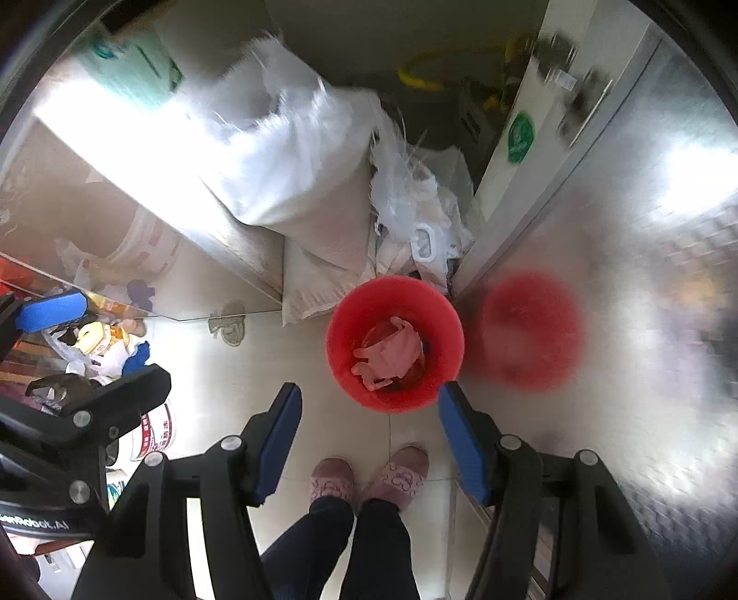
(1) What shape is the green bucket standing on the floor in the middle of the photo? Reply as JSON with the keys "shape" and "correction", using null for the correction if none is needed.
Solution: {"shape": "round", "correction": "The bucket is red, not green."}
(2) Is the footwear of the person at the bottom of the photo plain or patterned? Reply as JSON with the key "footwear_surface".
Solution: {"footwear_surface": "patterned"}
(3) How far is the spot at (395,344) from where the picture was taken? [centimeters]
Solution: That's 58.2 cm.
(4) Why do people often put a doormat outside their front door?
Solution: It lets people wipe dirt and water off their shoes before going inside.
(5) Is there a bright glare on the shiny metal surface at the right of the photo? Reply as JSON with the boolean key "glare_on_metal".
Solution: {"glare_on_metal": true}
